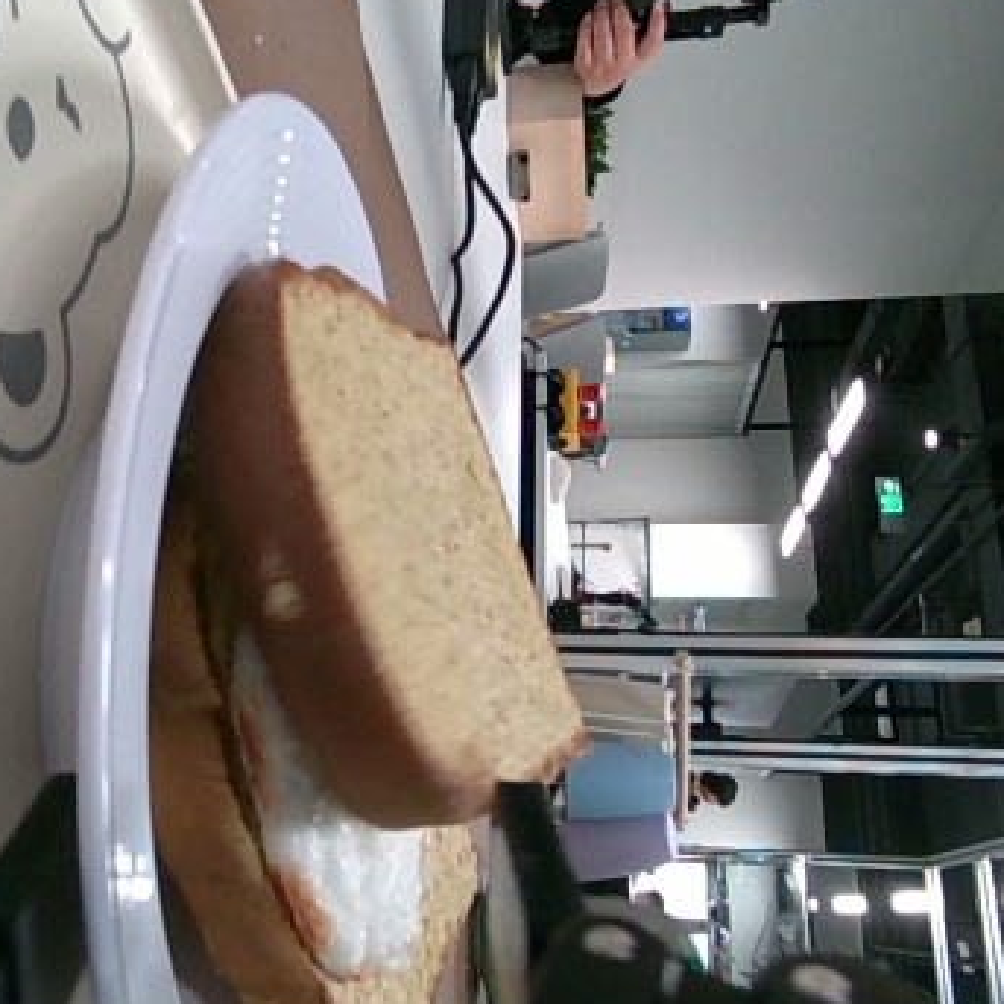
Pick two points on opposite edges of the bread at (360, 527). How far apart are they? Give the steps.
True span ≈ 9.9 cm
Endpoints: (269, 265), (461, 818)
Apparent span = √((461 − 269)² + (818 − 265)²) = 585 px
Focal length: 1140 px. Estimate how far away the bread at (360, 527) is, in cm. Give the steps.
Distance from the camera = focal length × true span ÷ apparent span = 1140 × 9.9 ÷ 585 = 19.3 cm
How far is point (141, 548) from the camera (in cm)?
14.9
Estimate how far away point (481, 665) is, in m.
0.218
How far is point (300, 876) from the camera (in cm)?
19.9
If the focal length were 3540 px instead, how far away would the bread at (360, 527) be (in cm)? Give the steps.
Distance from the camera = focal length × true span ÷ apparent span = 3540 × 9.9 ÷ 585 = 59.9 cm
